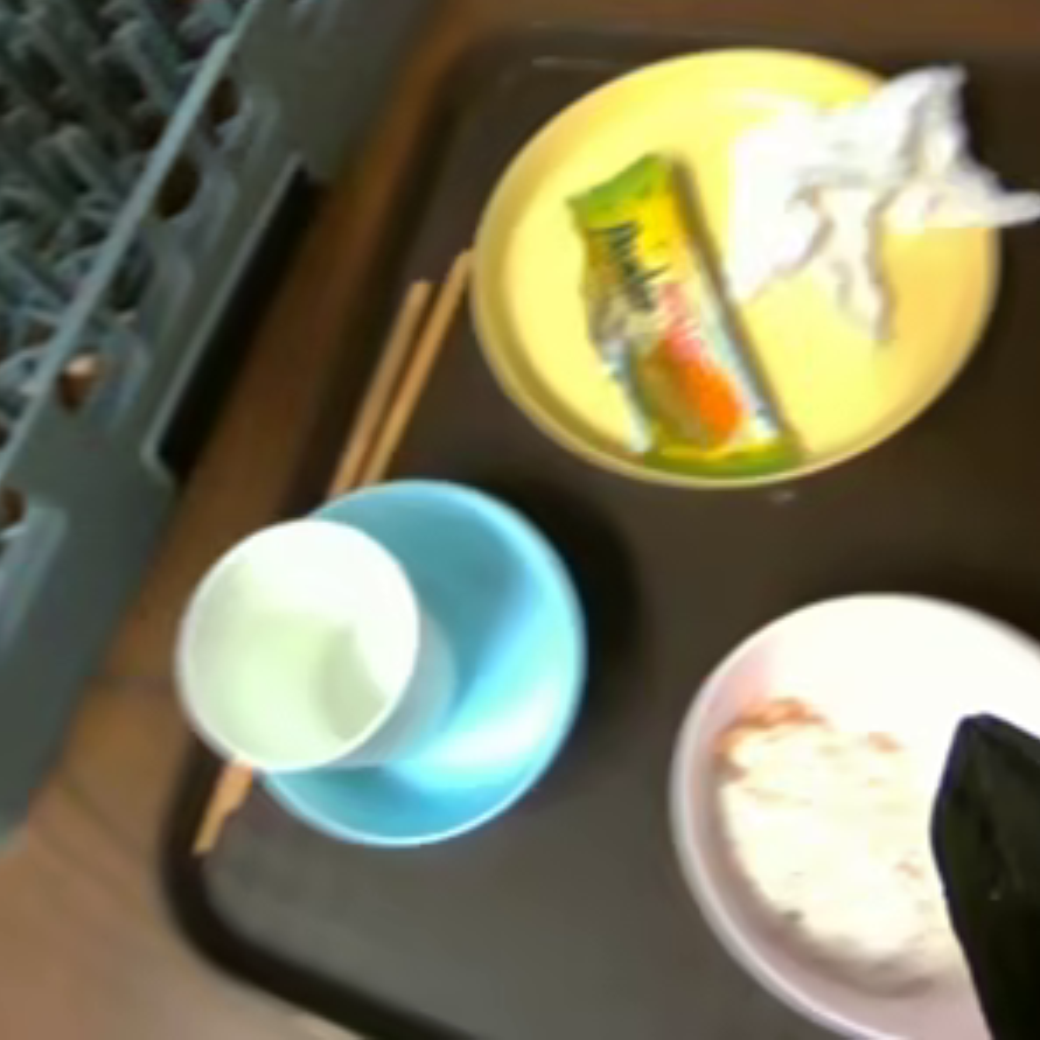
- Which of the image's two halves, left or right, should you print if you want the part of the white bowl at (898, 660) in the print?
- right
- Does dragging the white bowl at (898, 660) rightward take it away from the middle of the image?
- yes
